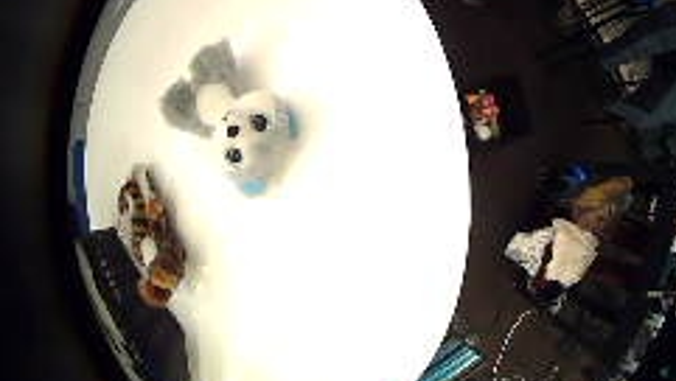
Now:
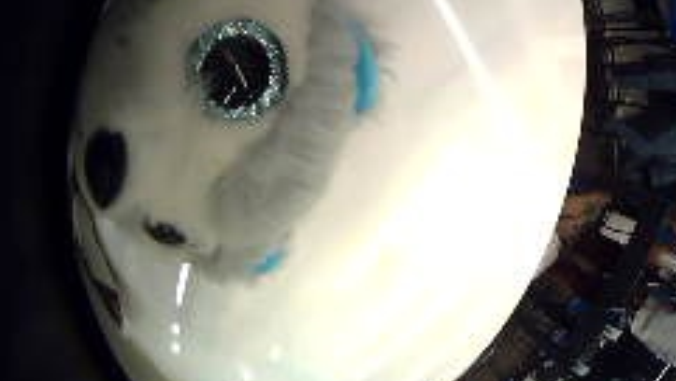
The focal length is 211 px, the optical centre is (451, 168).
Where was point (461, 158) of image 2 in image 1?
[355, 155]
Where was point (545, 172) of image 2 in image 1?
[428, 155]
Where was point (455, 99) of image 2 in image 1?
[345, 128]
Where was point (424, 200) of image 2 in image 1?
[341, 178]
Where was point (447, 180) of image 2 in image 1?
[350, 167]
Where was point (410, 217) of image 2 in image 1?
[336, 187]
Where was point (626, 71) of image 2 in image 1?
[609, 52]
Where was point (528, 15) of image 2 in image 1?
[381, 69]
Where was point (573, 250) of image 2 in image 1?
[616, 245]
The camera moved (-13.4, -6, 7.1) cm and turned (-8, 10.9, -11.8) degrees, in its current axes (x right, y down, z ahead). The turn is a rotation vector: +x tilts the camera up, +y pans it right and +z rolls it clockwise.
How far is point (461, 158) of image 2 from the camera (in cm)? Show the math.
Same point in image 1: (355, 155)
Lens distortion: small
With the camera's turn undone = (355, 155) rotated by (8, -10.9, 11.8) degrees = (307, 95)
Parallax in x = 307 - 461 = -154 px
Pixels from centre = 307 - 451 = -144 px
Depth = (focal length * move right - pixels from centre * move ahead) / parallax = (211 * (-13.4) - (-144) * 7.1) / (-154) = (-2827.4 - (-1022.4)) / (-154) = -1805 / (-154) = 11.7 cm
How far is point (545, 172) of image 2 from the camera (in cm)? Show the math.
Same point in image 1: (428, 155)
Lens distortion: small
With the camera's turn undone = (428, 155) rotated by (8, -10.9, 11.8) degrees = (392, 115)
Parallax in x = 392 - 545 = -153 px
Pixels from centre = 392 - 451 = -59 px
Depth = (focal length * move right - pixels from centre * move ahead) / parallax = (211 * (-13.4) - (-59) * 7.1) / (-153) = (-2827.4 - (-418.9)) / (-153) = -2408.5 / (-153) = 15.7 cm
